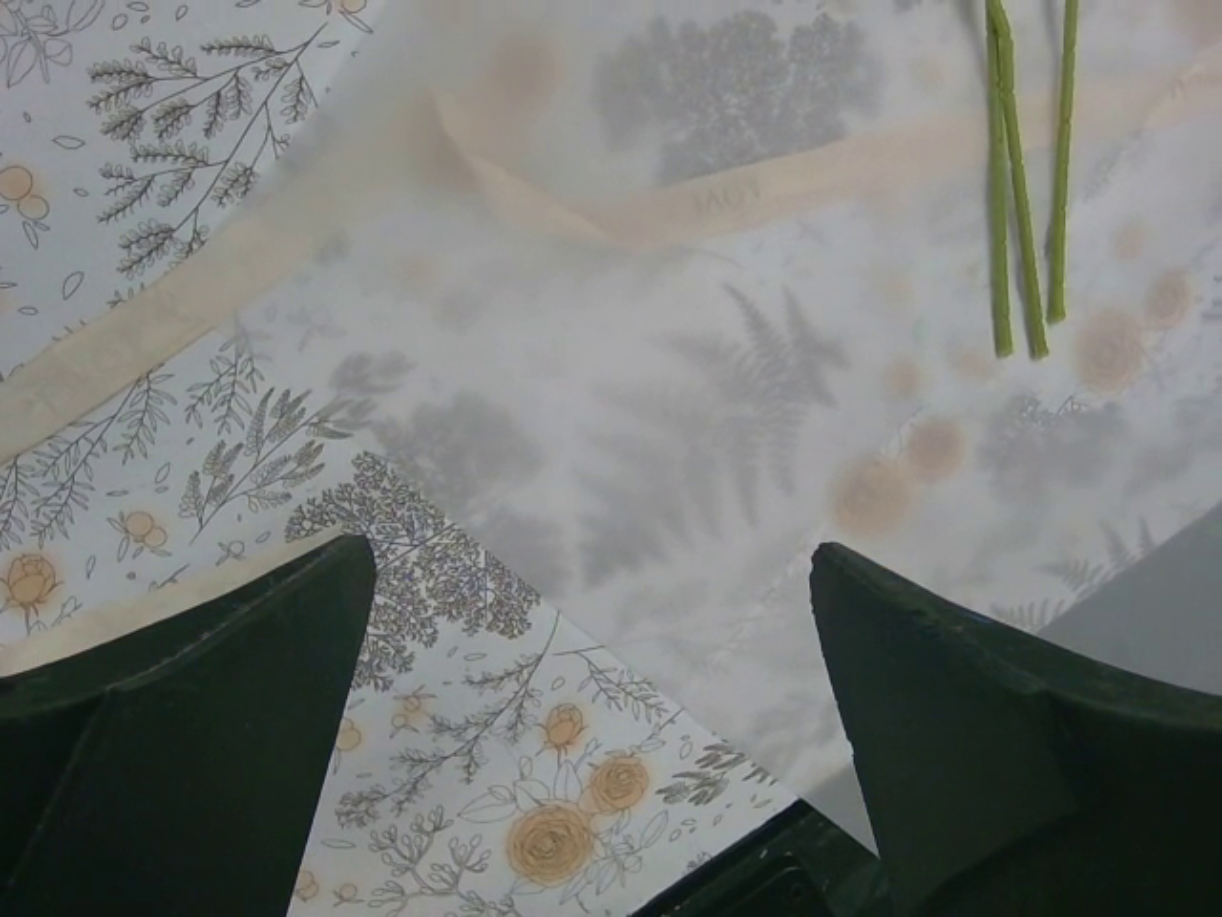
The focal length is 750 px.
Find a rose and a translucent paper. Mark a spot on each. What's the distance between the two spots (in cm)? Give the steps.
Rose: at (548, 845), depth ≈ 33.9 cm
Translucent paper: at (646, 285), depth ≈ 31.7 cm
Gap across the image ≈ 25.3 cm
Depth gap = 33.9 − 31.7 = 2.2 cm
Total distance = √(gap across the image² + depth gap²) = √(25.3² + 2.2²) = 25.4 cm
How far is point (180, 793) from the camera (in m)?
0.08
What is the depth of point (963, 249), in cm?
34.4
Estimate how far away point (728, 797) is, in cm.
35.4
